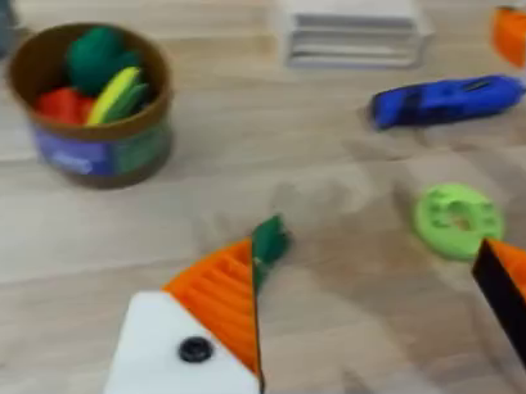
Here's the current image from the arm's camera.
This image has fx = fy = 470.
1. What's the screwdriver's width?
5.0cm
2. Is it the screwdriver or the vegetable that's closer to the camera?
the vegetable
